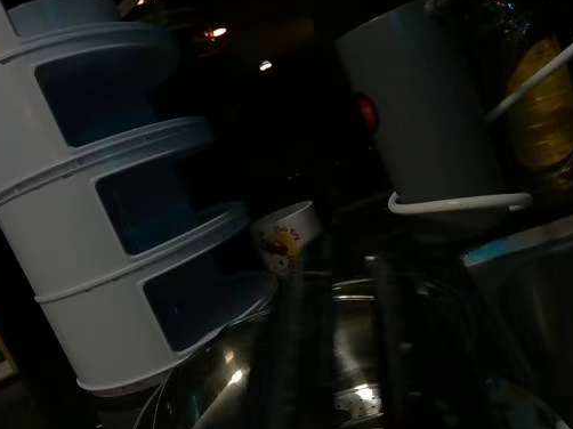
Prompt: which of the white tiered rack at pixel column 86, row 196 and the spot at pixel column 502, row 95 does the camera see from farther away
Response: spot at pixel column 502, row 95

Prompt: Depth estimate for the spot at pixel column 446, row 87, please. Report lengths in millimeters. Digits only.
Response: 449

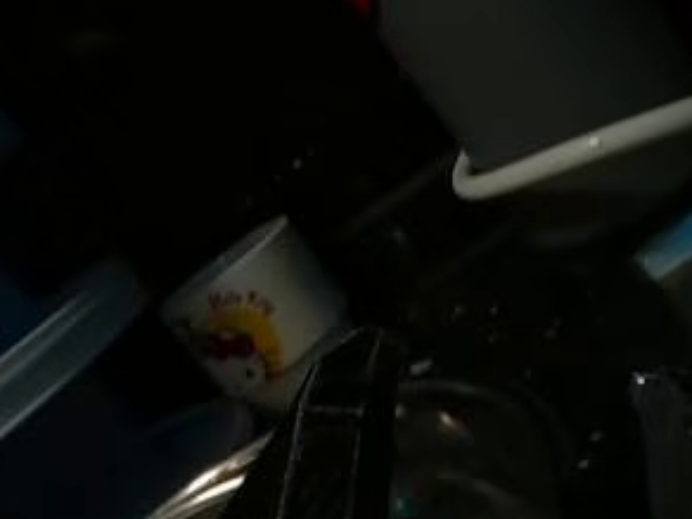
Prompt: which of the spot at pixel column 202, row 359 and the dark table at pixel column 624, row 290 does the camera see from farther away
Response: spot at pixel column 202, row 359

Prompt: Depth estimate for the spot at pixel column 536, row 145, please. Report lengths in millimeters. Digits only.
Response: 429

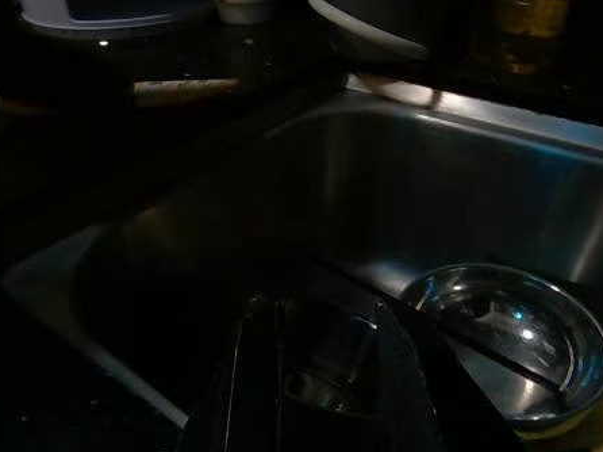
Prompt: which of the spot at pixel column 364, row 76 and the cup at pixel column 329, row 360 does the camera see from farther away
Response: spot at pixel column 364, row 76

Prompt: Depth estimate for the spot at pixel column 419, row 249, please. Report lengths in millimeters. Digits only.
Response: 552

